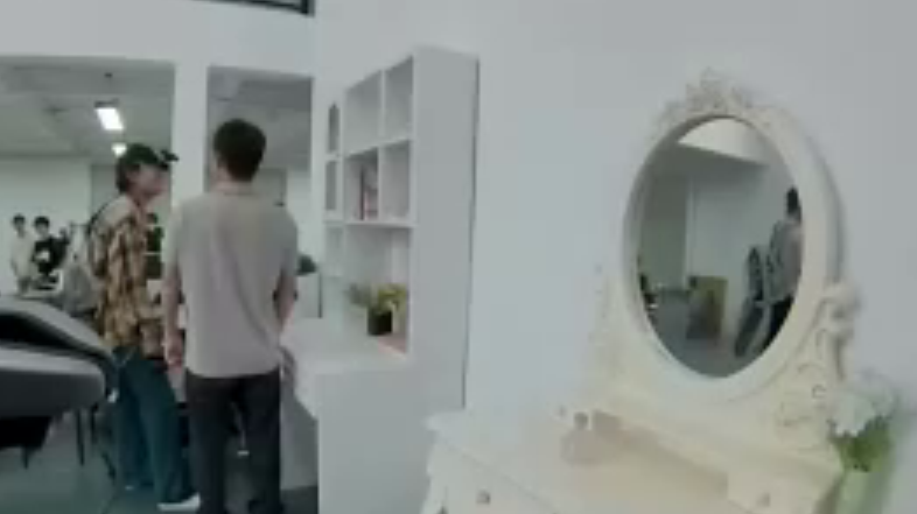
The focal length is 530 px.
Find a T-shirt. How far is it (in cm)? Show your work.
Location: (232, 243)
Edge pixels: (232, 194), (232, 375)
Size in the image = 375 − 194 = 181 px
True size ≈ 66.3 cm
Distance from the camera = focal length × true size / size in the image = 530 × 66.3 / 181 = 194.1 cm
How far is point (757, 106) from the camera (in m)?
0.928
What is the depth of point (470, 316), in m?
2.002
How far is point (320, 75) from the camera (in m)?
3.405
